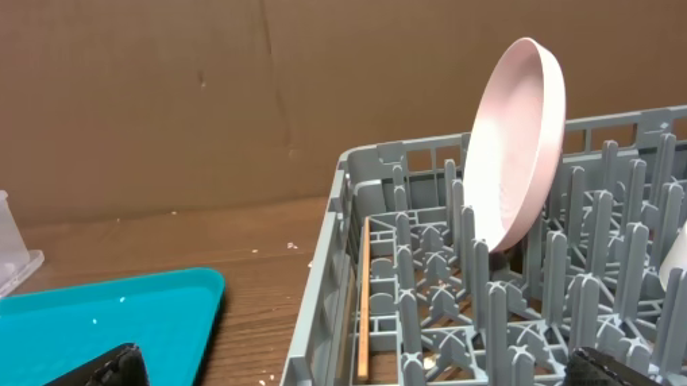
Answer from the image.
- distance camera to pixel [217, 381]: 346 millimeters.
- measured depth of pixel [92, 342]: 413 millimeters.
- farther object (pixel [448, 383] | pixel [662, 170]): Pixel [662, 170].
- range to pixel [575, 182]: 401 millimeters.
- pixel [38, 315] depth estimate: 473 millimeters.
